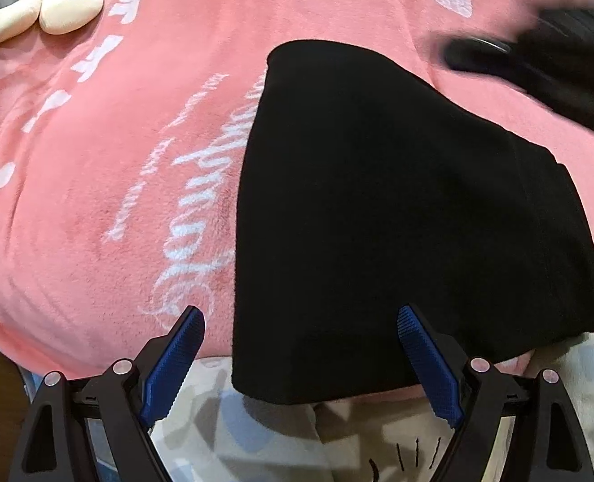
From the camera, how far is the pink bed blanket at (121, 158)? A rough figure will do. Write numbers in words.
twenty centimetres
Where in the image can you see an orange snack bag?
not in view
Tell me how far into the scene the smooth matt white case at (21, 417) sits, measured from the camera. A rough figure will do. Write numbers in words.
smooth matt white case not found
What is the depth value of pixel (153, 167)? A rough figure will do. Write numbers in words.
nineteen centimetres
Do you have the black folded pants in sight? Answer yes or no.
yes
